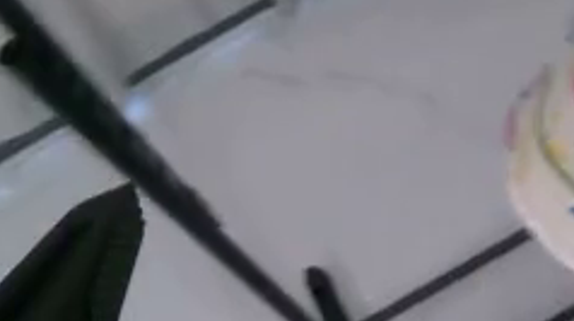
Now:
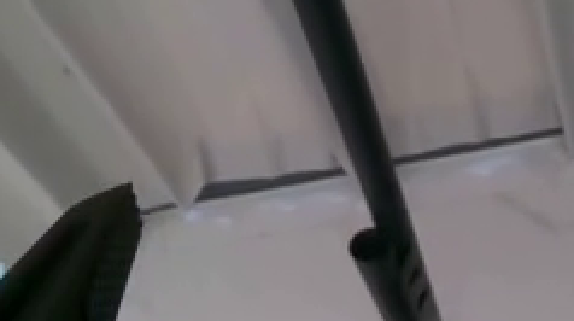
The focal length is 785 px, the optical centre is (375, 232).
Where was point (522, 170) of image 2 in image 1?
[255, 43]
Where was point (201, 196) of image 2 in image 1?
out of view
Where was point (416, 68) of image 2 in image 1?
out of view
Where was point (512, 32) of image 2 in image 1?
out of view
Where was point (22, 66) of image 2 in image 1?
out of view
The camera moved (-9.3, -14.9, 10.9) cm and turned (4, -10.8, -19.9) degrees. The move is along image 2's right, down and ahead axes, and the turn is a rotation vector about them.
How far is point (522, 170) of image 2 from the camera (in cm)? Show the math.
Match in image 1: (255, 43)
Lens distortion: small
Corrected for the turn = (255, 43) rotated by (-4, 10.8, 19.9) degrees = (462, 96)
Shift in y = 96 - 170 = -74 px
Pixels from centre = 96 - 232 = -136 px
Depth = (focal length * move down - pixels from centre * move ahead) / shift = (785 * (-14.9) - (-136) * 10.9) / (-74) = (-11696.5 - (-1482.4)) / (-74) = -10214.1 / (-74) = 138.0 cm
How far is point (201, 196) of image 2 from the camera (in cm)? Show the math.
Match in image 1: out of view, so can't triangulate
Depth ~ 152.3 cm
